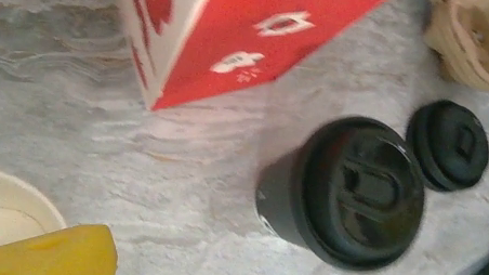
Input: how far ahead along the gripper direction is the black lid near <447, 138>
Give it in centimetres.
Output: I'd say 26.2 cm.
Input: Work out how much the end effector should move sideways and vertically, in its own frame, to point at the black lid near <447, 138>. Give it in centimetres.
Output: Move the gripper 12.7 cm to the right and 13.4 cm down.
